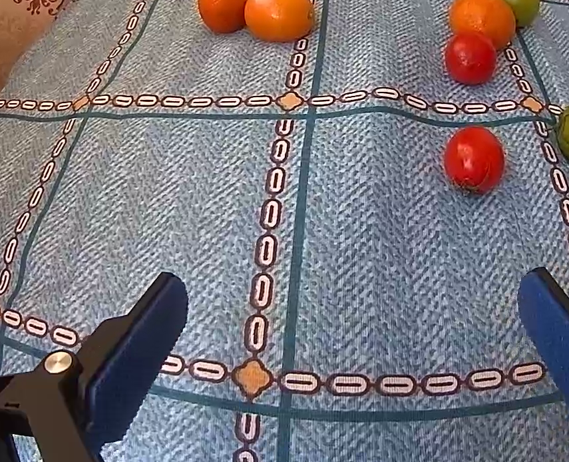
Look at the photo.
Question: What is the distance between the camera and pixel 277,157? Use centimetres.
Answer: 17.9 centimetres

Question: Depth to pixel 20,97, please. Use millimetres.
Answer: 226 millimetres

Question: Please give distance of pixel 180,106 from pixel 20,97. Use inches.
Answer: 5.1 inches

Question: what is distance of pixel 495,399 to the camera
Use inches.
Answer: 4.7 inches

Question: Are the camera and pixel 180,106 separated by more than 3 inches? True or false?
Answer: true

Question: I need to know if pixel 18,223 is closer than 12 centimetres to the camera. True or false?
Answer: false

